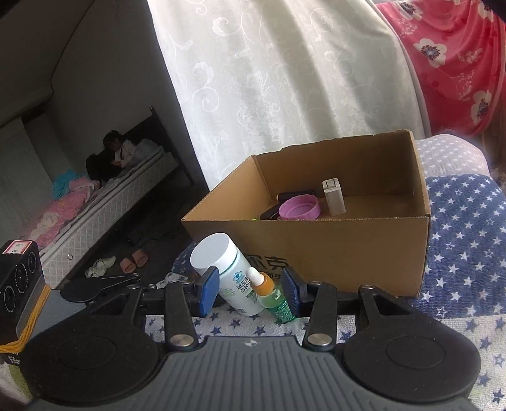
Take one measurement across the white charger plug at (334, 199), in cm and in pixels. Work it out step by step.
Real size ≈ 6.2 cm
Endpoints: (329, 179), (339, 215)
Apparent size = √((339 − 329)² + (215 − 179)²) = 37 px
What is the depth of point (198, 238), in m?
0.334
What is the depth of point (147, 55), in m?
1.759
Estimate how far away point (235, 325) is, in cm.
27.6
